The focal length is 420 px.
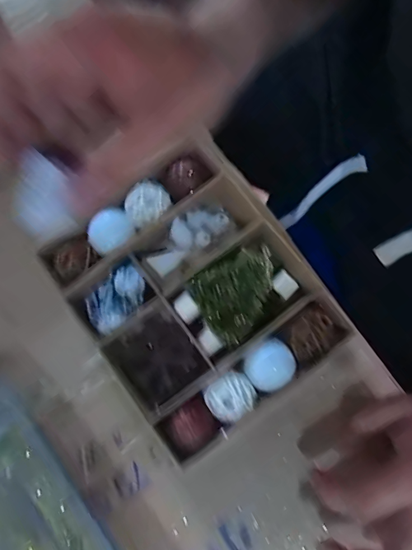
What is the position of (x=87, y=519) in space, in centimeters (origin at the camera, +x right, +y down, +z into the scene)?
(-9.2, 18.8, 32.7)

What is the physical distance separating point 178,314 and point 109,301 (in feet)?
0.18

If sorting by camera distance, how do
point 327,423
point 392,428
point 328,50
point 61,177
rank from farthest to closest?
1. point 328,50
2. point 327,423
3. point 392,428
4. point 61,177

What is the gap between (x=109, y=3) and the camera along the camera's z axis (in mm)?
184

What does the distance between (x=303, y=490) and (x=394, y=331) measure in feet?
0.70

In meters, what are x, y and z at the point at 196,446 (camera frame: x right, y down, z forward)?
(-0.007, 0.123, 0.305)

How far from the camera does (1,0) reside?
1.314 feet

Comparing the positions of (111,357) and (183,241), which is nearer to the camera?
(111,357)

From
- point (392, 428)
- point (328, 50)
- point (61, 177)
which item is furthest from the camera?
point (328, 50)

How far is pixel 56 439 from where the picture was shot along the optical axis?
34.4 cm

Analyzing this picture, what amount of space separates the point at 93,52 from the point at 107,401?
10.30 inches

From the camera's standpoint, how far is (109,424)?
1.135 ft

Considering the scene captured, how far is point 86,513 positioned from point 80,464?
36 mm

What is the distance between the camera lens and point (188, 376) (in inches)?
13.10

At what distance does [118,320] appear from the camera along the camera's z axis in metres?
0.32

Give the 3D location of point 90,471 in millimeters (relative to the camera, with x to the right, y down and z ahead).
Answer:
(-92, 156, 337)

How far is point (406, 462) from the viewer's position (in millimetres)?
283

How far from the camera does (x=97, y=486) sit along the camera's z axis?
0.33 m

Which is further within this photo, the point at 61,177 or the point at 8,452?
the point at 8,452

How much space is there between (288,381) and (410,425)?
90 millimetres

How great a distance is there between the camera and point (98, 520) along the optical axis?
12.87 inches

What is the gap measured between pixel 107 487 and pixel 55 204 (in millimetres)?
237

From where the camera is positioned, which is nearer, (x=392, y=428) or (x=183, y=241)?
(x=392, y=428)
